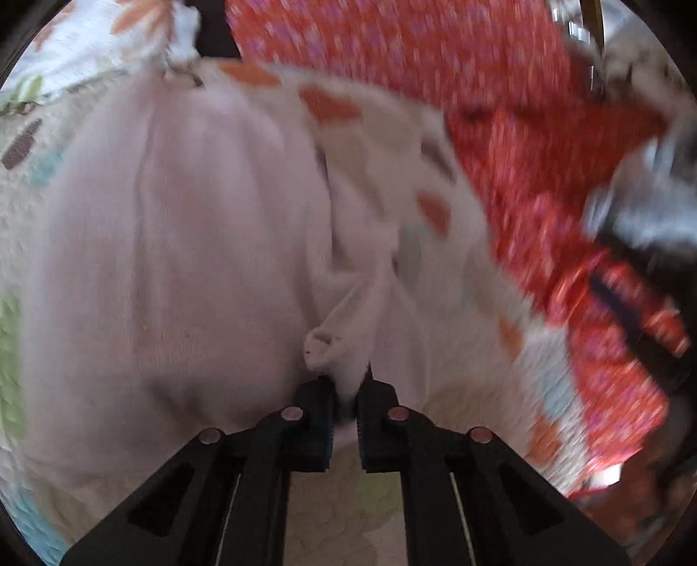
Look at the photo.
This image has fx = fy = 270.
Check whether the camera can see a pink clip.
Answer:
No
